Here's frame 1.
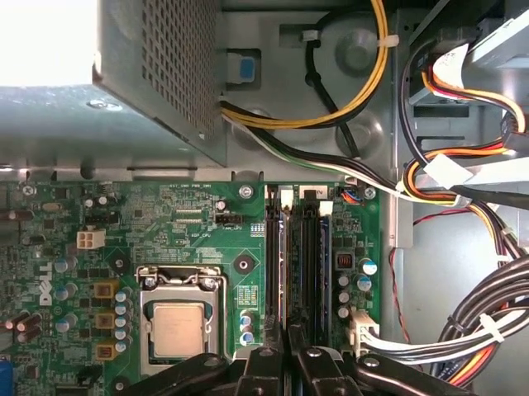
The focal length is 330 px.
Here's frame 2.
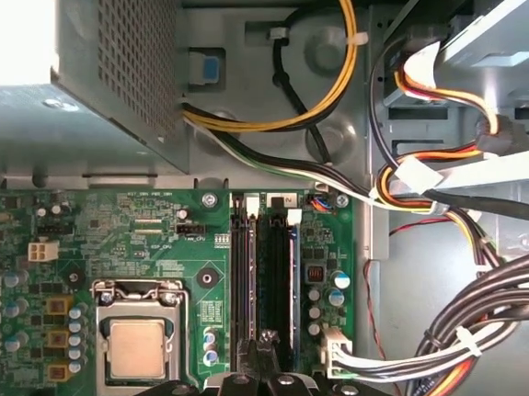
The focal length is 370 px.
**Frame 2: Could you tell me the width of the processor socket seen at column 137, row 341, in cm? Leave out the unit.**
3

